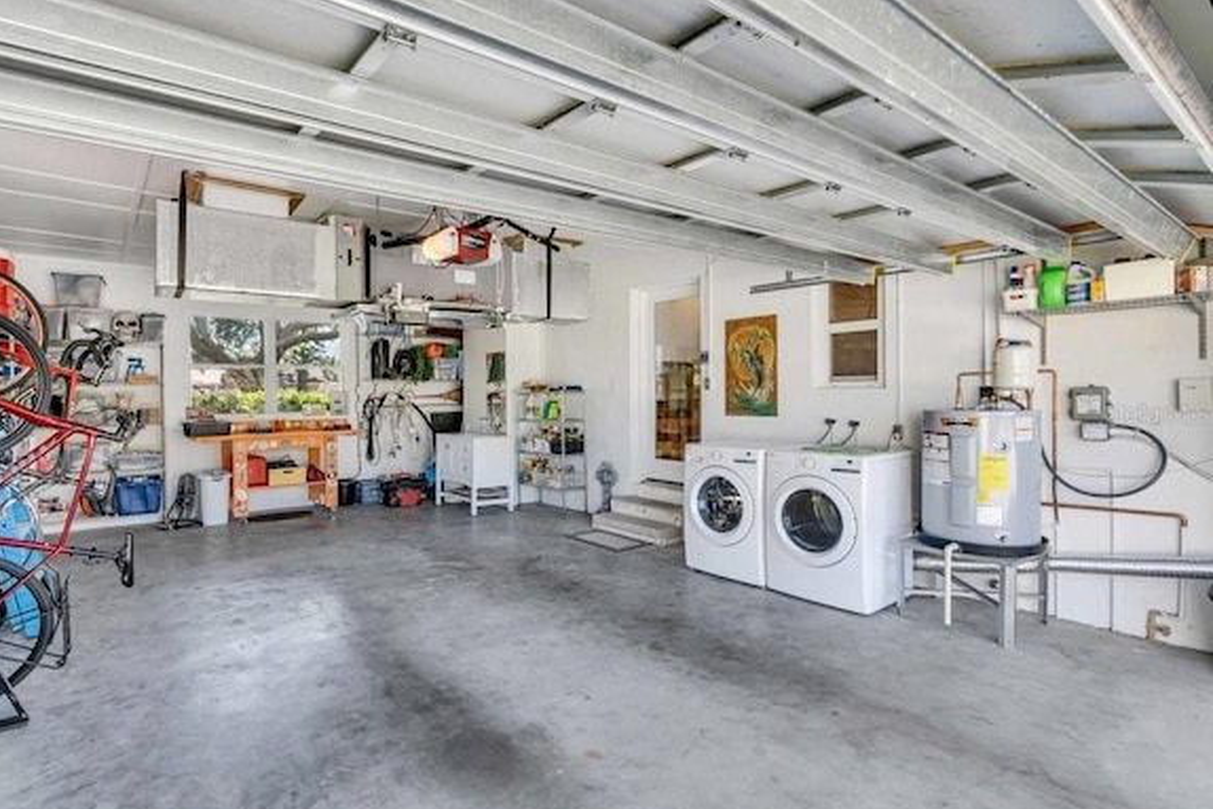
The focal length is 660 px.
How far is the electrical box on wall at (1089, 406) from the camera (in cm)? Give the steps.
Endpoints: (1068, 403), (1110, 403)
Physical span ≈ 25.0 cm
Span in the image = 1110 - 1068 = 42 px
Distance = focal length * physical span / span in the image = 660 * 25.0 / 42 = 392.9 cm
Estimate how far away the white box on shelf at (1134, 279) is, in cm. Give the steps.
Endpoints: (1102, 283), (1176, 275)
Physical span ≈ 39.7 cm
Span in the image = sqrt((1176 - 1102)^2 + (283 - 275)^2) = 74 px
Distance = focal length * physical span / span in the image = 660 * 39.7 / 74 = 354.1 cm
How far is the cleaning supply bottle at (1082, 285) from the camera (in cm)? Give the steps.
Endpoints: (1078, 260), (1075, 305)
Physical span ≈ 25.6 cm
Span in the image = sqrt((1078 - 1075)^2 + (305 - 260)^2) = 45 px
Distance = focal length * physical span / span in the image = 660 * 25.6 / 45 = 375.5 cm
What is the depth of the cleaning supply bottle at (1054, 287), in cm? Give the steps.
Endpoints: (1053, 264), (1051, 309)
Physical span ≈ 26.3 cm
Span in the image = sqrt((1053 - 1051)^2 + (309 - 264)^2) = 45 px
Distance = focal length * physical span / span in the image = 660 * 26.3 / 45 = 385.7 cm
